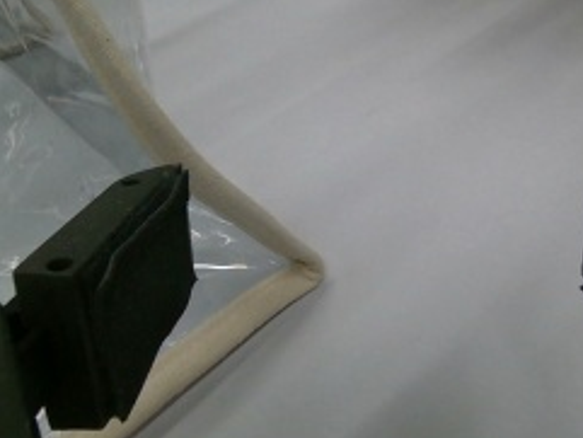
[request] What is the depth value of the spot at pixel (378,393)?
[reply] 13.7 cm or so.
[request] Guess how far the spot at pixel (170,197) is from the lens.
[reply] The camera is 9.2 cm from the spot at pixel (170,197).
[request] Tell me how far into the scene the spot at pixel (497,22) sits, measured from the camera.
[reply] 24.2 cm, roughly.
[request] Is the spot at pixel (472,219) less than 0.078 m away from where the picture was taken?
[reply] nope
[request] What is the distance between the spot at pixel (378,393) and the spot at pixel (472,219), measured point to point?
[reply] That's roughly 6.6 cm.
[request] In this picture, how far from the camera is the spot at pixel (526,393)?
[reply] Somewhere near 12.8 cm.
